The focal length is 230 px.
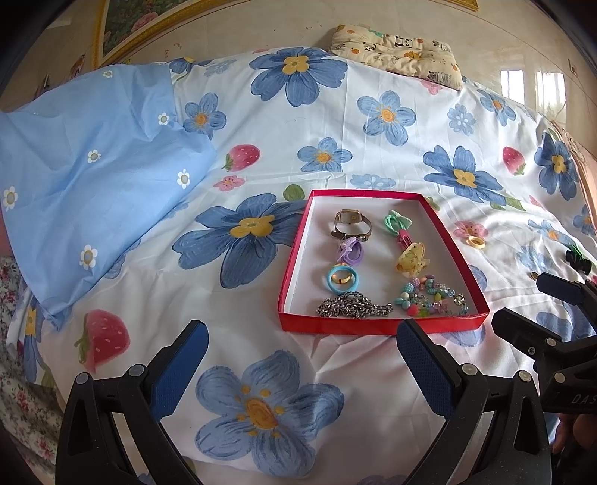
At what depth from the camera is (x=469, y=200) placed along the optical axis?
0.436 m

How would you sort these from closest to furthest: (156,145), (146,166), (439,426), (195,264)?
(439,426) < (195,264) < (146,166) < (156,145)

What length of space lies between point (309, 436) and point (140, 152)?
0.695m

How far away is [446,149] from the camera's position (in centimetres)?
55.0

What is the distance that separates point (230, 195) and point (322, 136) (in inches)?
11.96

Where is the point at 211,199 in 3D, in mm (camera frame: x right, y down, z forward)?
(-218, -135, 510)

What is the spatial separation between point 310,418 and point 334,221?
0.274 metres

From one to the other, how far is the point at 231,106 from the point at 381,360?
28.65 inches

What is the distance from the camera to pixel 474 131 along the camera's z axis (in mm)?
510

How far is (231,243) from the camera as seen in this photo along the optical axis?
36.4 cm

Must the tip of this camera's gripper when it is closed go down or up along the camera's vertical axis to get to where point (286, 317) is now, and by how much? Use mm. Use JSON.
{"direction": "down", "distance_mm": 21}

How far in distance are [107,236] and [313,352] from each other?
1.404 ft

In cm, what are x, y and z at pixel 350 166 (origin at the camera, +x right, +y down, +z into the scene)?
(12.7, -23.8, 57.3)

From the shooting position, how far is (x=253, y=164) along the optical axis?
2.033 ft

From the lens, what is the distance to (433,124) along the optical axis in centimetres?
53.3

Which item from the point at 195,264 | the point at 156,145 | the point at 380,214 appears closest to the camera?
the point at 195,264

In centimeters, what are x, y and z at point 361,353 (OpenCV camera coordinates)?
(5.3, 8.8, 19.0)

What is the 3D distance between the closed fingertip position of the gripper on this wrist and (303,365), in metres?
0.077

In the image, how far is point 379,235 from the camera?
333 mm

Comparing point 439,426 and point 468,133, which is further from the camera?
point 468,133

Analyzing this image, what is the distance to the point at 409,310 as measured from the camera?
0.705ft

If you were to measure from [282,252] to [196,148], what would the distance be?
18.80 inches

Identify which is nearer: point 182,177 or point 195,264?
point 195,264

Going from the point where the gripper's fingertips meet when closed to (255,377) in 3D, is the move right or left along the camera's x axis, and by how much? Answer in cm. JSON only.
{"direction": "left", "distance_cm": 4.2}

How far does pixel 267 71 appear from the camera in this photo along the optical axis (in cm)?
50.3

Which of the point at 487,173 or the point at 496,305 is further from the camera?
the point at 487,173

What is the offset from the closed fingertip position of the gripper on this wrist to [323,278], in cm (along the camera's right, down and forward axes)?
(2.5, -0.7, 13.9)
